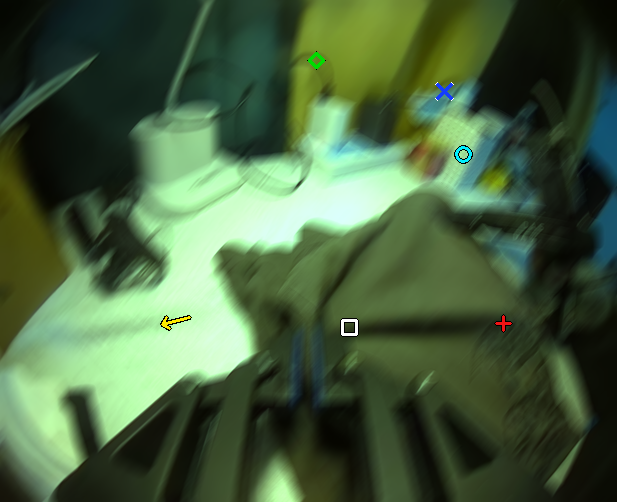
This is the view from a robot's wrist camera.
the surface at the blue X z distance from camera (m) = 0.268
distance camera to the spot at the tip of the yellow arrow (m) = 0.125
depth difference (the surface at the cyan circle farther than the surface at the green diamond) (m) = 0.085
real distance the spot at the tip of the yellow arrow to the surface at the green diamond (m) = 0.290
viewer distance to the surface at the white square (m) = 0.129
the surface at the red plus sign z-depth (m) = 0.146
